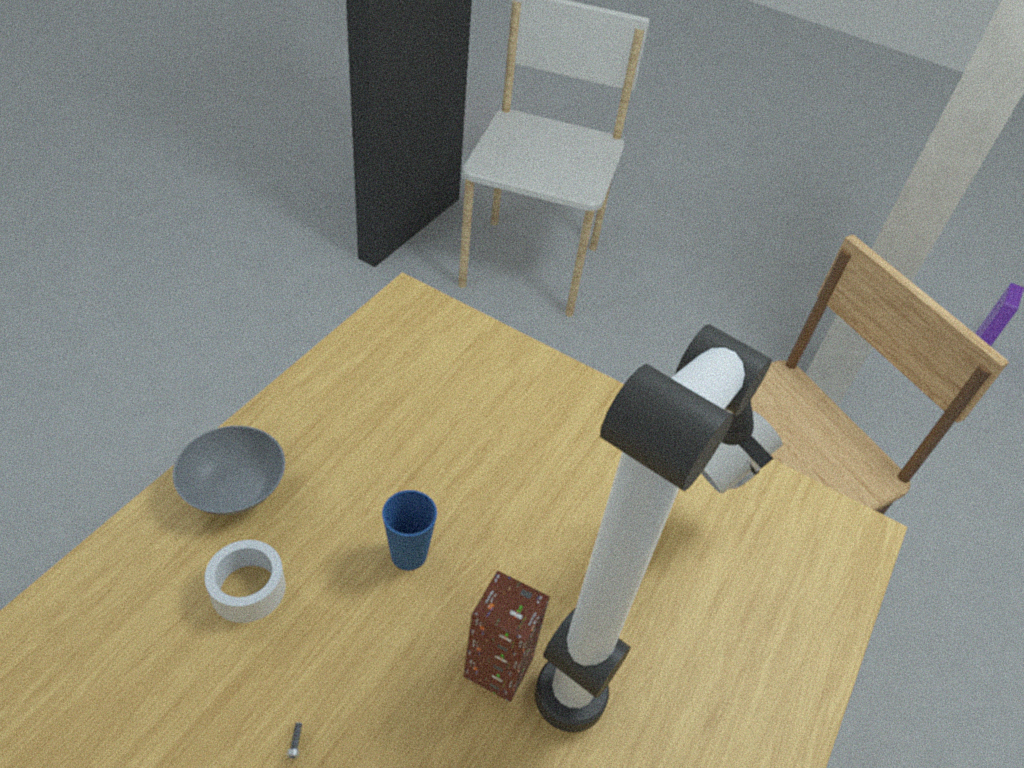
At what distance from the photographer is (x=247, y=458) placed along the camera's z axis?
1.32 meters

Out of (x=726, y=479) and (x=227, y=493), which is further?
(x=227, y=493)

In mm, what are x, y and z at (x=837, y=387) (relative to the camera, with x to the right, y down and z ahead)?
(952, 10, 2441)

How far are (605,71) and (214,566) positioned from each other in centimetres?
201.4

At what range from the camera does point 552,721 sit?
3.532ft

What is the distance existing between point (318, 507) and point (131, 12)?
11.865ft

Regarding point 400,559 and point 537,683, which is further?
point 400,559

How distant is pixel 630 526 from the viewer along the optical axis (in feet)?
2.44

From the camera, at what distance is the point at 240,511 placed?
121.2 centimetres

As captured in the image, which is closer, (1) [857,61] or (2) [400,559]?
(2) [400,559]

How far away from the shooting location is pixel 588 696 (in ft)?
3.46

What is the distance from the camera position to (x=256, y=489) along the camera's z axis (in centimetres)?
128.4

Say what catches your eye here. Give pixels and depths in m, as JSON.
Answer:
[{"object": "cup", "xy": [409, 520], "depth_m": 1.222}]

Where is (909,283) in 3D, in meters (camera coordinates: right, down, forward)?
(0.817, -0.207, 1.715)

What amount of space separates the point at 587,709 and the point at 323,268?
208.7cm

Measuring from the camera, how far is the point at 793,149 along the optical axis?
369.1 cm

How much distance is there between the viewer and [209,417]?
7.777ft

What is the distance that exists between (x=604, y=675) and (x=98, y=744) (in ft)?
2.05
